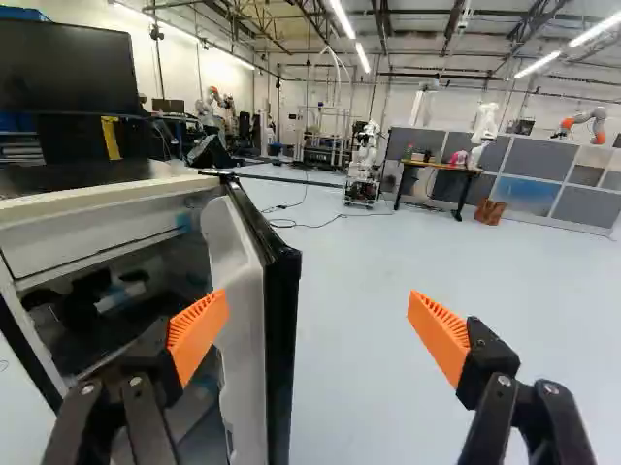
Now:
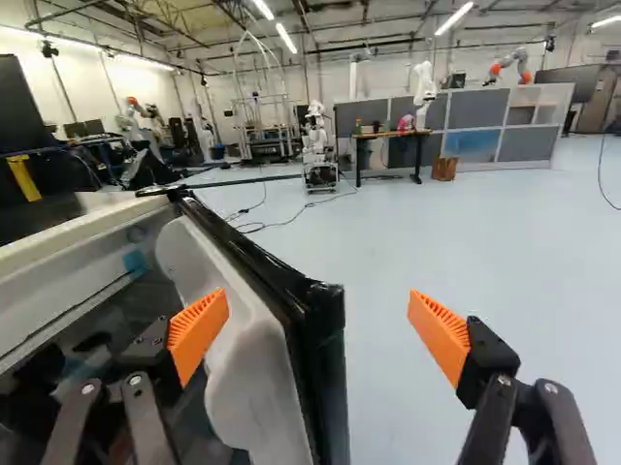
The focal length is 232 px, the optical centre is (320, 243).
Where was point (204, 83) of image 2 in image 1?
[278, 86]
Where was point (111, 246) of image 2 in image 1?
[168, 205]
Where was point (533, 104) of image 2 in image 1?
[602, 166]
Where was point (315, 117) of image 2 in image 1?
[368, 136]
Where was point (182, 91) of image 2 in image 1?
[258, 89]
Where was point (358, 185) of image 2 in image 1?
[396, 208]
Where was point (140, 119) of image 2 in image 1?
[216, 107]
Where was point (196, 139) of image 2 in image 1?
[259, 134]
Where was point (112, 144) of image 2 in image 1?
[187, 124]
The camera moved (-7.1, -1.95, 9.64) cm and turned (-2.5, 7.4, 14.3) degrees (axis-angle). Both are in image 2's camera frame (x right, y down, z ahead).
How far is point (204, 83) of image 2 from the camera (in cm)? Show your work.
Match in image 1: (278, 86)
Lens distortion: small
Without the rotation = (278, 86) rotated by (2.5, -7.4, -14.3) degrees = (202, 84)
Disparity in x = 202 - 204 = -2 px, too small to triangulate
Estimated depth ≈ 741.7 cm
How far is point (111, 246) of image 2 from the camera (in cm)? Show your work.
Match in image 1: (168, 205)
Lens distortion: small
Without the rotation = (168, 205) rotated by (2.5, -7.4, -14.3) degrees = (113, 237)
Disparity in y = 237 - 246 = -9 px, too small to triangulate
Estimated depth ≈ 43.3 cm
